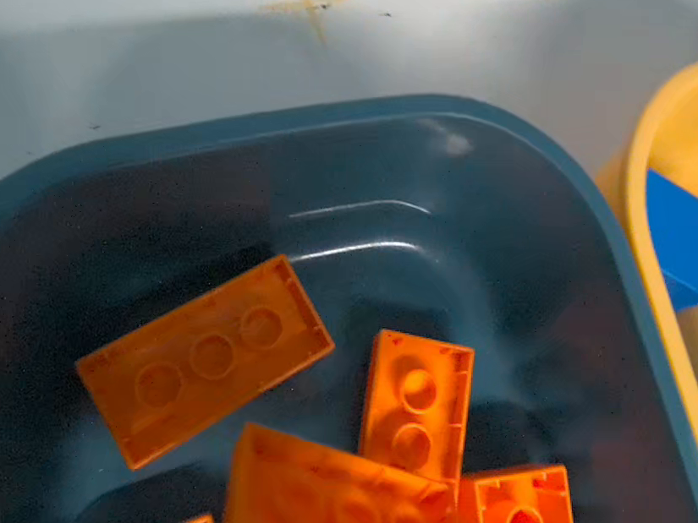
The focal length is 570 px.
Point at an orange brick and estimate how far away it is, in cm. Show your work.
Location: (192, 366)
Edge pixels: (179, 308), (234, 409)
Size in pixels = sqrt((234 - 179)**2 + (409 - 308)**2) = 115 px
True size ~ 3.1 cm
Depth = focal length * true size / size in pixels = 570 * 3.1 / 115 = 15.4 cm
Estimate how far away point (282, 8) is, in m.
0.207
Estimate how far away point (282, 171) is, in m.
0.141
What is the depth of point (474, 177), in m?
0.160
